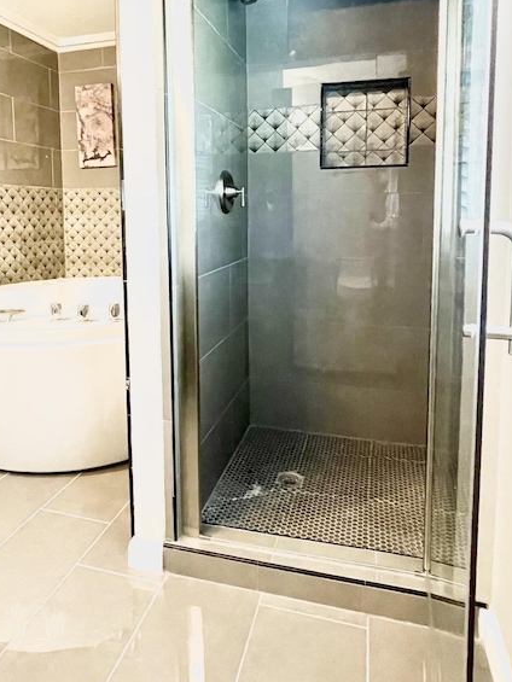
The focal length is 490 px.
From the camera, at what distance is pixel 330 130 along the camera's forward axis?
7.69 ft

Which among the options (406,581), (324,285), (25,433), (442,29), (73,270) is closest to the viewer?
(442,29)

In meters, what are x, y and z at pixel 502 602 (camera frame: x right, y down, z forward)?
(0.62, 0.65, 1.36)

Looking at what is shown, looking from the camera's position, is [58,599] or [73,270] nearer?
[58,599]

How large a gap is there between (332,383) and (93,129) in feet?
8.30

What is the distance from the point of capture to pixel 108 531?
1.89m

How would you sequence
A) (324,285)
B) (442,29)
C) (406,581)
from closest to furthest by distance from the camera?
(442,29) < (406,581) < (324,285)

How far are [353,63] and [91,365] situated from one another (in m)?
1.84

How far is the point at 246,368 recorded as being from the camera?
264cm

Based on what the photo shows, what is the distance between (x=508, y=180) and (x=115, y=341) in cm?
153

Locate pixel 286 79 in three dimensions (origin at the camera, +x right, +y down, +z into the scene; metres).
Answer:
(0.15, -1.31, 2.32)

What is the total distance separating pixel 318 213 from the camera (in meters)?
2.45

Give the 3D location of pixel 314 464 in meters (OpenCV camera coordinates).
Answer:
(0.27, 0.55, 2.38)

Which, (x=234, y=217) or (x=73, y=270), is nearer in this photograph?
(x=234, y=217)

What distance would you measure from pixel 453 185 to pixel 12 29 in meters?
3.27

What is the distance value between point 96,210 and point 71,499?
7.46 ft

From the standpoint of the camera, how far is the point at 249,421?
2.76 m

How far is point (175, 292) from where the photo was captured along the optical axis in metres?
1.55

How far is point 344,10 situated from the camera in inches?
86.2

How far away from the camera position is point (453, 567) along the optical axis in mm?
984

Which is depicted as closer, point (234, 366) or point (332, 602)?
point (332, 602)

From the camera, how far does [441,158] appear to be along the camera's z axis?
123cm

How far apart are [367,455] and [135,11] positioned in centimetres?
208
